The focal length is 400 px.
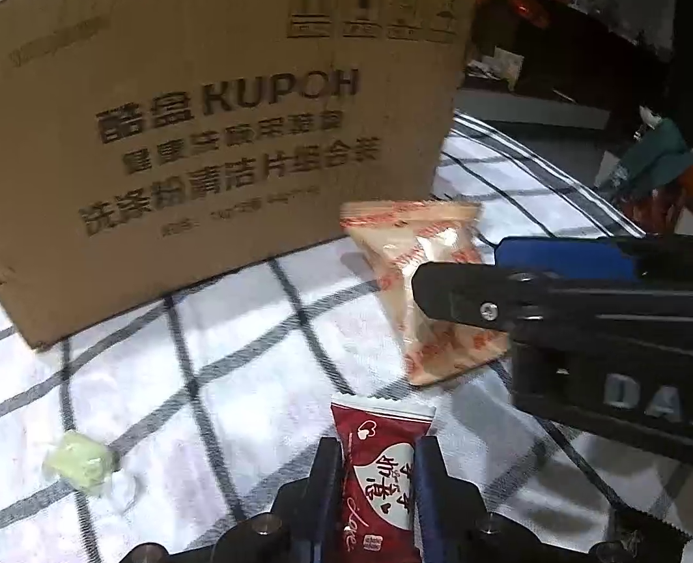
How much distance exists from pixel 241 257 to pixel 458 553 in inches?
6.14

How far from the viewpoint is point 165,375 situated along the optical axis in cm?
14.4

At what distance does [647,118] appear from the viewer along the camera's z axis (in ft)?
4.551

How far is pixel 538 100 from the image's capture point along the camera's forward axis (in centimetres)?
226.4

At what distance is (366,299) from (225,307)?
64mm

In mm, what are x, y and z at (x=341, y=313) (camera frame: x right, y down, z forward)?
(-2, 14, 173)

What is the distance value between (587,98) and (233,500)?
3.557 meters

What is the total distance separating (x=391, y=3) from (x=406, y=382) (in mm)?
153

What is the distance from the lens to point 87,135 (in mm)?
110

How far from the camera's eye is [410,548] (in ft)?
0.296

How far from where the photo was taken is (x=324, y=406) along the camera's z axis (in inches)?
5.43

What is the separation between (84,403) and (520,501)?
0.169m

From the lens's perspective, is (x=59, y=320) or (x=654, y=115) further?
(x=654, y=115)

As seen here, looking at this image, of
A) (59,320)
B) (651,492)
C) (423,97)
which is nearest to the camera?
(651,492)

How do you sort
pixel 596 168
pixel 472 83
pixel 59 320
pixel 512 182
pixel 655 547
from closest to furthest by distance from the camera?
1. pixel 655 547
2. pixel 59 320
3. pixel 512 182
4. pixel 472 83
5. pixel 596 168

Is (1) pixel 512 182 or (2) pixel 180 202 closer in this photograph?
(2) pixel 180 202

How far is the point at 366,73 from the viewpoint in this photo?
151mm

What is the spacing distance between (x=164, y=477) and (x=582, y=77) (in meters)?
3.467

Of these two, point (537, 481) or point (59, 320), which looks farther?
point (59, 320)

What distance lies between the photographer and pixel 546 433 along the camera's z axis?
0.435 feet

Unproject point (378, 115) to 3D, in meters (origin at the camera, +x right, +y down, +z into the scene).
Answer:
(0.013, -0.075, 0.169)

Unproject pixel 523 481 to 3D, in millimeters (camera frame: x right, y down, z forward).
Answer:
(62, 68, 118)

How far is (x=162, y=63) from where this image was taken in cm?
10.9
